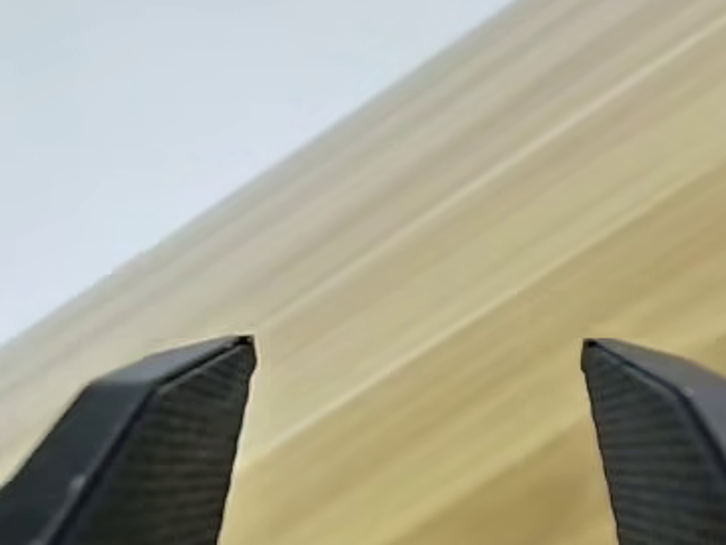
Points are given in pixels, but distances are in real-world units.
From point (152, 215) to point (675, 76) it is 47.5cm.
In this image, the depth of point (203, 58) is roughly 54.4cm.
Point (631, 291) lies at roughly 18.1cm from the camera.
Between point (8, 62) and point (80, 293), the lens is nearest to point (8, 62).
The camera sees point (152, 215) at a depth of 59.4cm.
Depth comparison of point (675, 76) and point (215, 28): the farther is point (215, 28).
